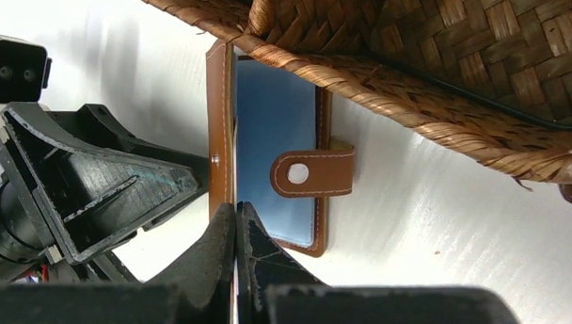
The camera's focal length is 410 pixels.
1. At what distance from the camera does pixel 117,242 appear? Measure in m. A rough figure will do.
Looks like 0.22 meters.
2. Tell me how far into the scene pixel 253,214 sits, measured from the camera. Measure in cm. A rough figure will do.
It's roughly 13 centimeters from the lens.
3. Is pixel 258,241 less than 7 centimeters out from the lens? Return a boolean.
False
